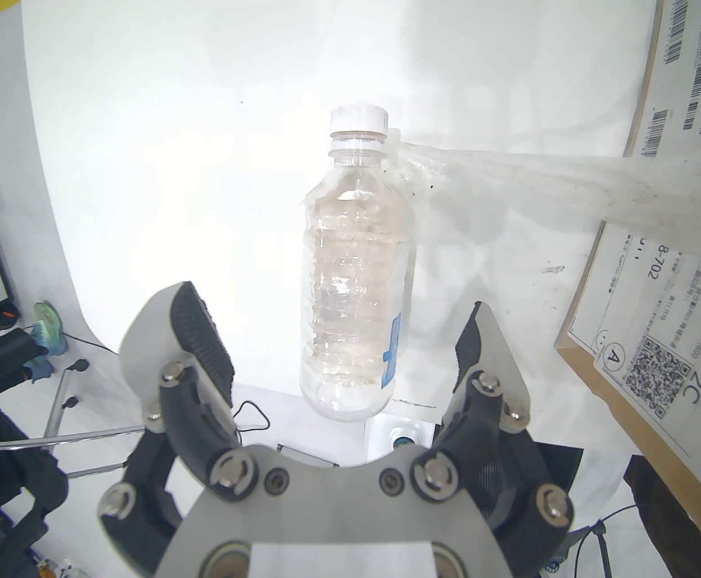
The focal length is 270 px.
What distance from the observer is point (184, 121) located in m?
0.18

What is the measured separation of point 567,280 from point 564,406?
0.11 metres

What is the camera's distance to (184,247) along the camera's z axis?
220 millimetres

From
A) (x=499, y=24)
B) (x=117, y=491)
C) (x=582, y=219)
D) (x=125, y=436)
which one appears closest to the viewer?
(x=117, y=491)

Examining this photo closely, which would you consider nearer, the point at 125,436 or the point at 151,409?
the point at 151,409

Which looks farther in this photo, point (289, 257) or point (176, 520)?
point (289, 257)

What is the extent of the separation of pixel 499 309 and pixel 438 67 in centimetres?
15.7

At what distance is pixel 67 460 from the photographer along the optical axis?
158.1cm

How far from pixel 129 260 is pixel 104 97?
0.439ft

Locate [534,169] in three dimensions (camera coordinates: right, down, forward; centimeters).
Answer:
(10.9, -7.0, 15.9)

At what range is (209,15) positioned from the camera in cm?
15.6

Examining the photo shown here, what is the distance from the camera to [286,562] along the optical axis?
5.0cm

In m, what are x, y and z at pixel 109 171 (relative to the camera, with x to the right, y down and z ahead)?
(-0.203, -0.099, 0.208)

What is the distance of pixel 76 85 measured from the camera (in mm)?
186

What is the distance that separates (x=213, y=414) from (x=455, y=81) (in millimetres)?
198

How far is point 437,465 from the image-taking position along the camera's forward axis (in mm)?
60

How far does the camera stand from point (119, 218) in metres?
0.22
